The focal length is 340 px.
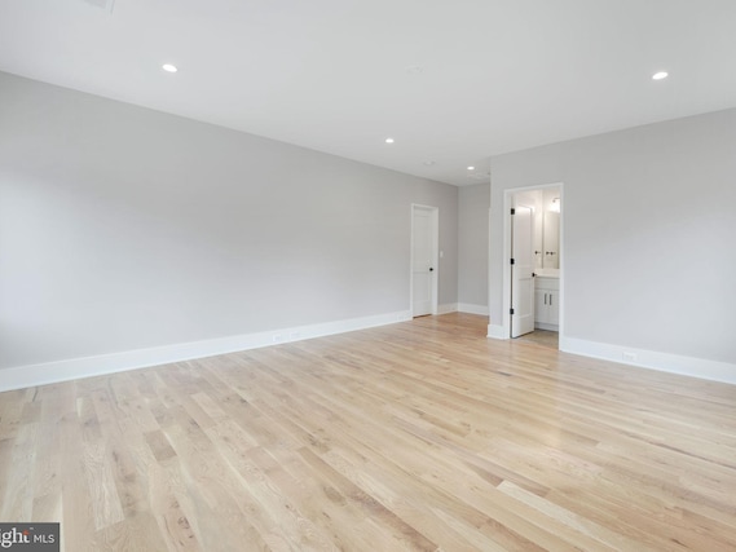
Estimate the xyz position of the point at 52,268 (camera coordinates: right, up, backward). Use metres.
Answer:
(-2.96, 0.07, -3.35)

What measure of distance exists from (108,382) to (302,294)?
2.37 meters

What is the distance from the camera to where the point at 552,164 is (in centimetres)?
445

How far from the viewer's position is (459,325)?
608 centimetres

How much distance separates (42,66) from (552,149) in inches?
215

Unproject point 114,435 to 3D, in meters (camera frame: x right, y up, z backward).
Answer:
(-1.74, -1.10, -2.42)

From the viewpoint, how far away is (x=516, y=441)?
224 cm

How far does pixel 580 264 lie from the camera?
4243 mm

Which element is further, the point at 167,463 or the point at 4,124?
the point at 4,124

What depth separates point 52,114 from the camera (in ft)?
11.0

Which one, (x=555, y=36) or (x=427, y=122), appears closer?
(x=555, y=36)

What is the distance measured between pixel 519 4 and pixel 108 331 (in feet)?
14.8

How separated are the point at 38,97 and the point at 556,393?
5.50 m

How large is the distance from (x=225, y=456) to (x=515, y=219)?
4.74 metres

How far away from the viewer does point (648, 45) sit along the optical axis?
2.33 m

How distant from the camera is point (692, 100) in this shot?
122 inches

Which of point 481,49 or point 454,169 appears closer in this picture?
point 481,49

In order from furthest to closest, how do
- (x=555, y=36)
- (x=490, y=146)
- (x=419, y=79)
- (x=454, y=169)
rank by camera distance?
1. (x=454, y=169)
2. (x=490, y=146)
3. (x=419, y=79)
4. (x=555, y=36)

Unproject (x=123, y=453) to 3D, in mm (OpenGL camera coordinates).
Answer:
(-1522, -1110, -2198)

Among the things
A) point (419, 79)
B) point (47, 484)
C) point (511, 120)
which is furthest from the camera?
point (511, 120)

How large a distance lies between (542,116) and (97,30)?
3.99 m

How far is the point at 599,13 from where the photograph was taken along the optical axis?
206cm

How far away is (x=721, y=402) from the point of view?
2792 mm
